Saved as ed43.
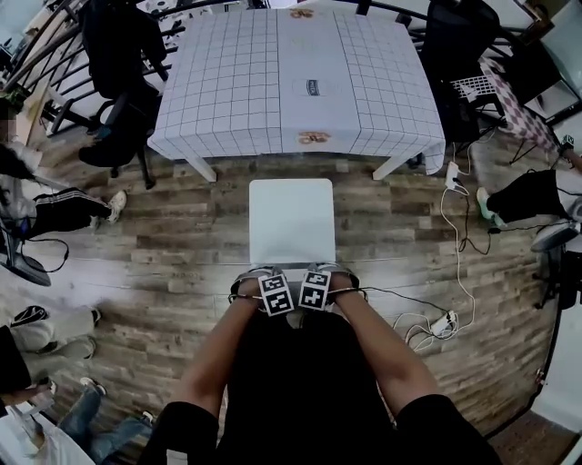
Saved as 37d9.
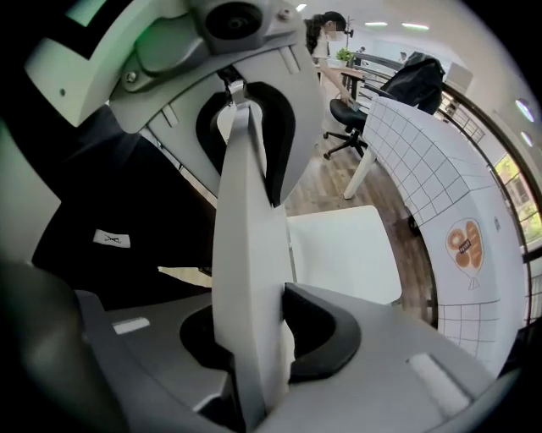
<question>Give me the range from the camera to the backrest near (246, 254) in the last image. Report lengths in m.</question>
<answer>The depth is 0.056 meters.</answer>
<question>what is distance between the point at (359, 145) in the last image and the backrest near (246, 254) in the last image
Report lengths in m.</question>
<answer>The distance is about 1.808 meters.</answer>
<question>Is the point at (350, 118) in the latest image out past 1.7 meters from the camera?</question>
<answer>no</answer>
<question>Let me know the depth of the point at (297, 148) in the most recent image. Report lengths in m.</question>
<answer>0.085 meters.</answer>
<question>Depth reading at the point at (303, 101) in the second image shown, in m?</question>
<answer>Approximately 0.060 meters.</answer>
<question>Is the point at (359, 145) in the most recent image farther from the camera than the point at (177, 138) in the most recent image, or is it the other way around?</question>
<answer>Probably the point at (359, 145) in the most recent image.</answer>
